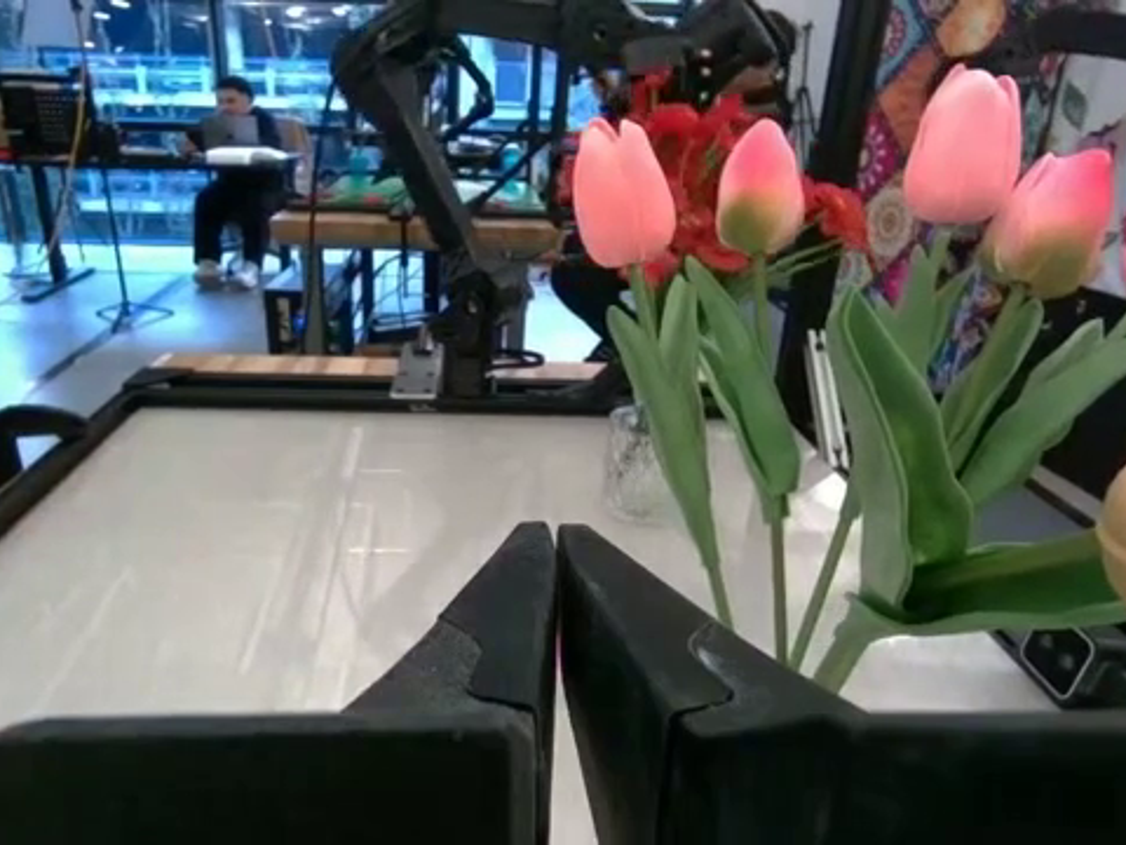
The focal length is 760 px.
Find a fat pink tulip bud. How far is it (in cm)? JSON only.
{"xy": [970, 142], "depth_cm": 23.6}
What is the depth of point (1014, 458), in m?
0.253
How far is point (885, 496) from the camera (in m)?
0.134
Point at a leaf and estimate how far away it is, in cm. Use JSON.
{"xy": [1030, 426], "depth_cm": 25.2}
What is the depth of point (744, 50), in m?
0.621
